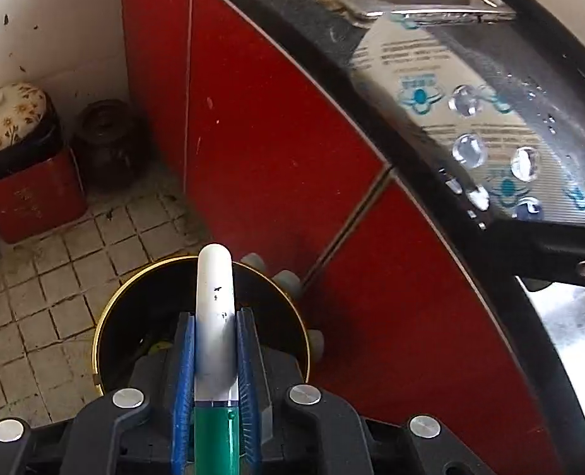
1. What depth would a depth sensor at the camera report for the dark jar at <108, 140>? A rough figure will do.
853mm
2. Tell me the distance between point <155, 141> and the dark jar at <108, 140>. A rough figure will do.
147mm
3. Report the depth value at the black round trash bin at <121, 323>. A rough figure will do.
437mm
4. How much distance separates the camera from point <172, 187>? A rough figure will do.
1063mm
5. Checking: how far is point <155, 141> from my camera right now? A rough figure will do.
974mm
